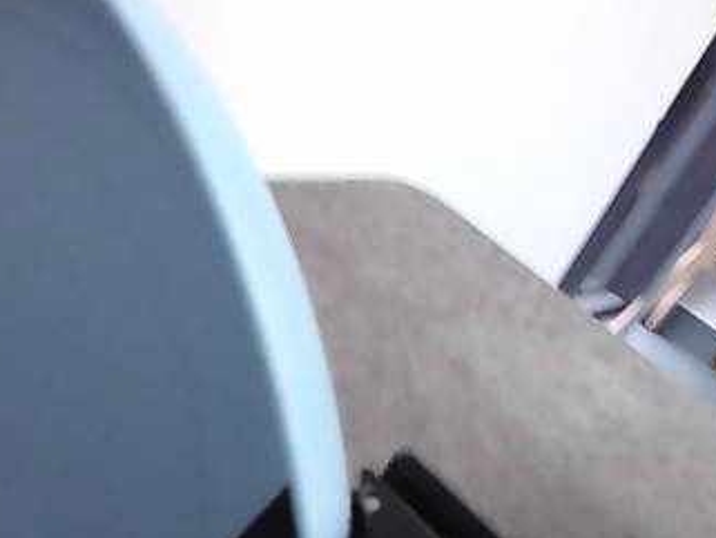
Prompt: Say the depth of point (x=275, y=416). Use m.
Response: 0.107 metres.

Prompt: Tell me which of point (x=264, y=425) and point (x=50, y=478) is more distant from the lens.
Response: Point (x=50, y=478).

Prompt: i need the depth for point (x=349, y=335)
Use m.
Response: 0.756 metres.

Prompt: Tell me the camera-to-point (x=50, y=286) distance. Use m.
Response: 0.170 metres.

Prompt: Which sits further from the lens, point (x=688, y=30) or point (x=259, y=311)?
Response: Point (x=688, y=30).

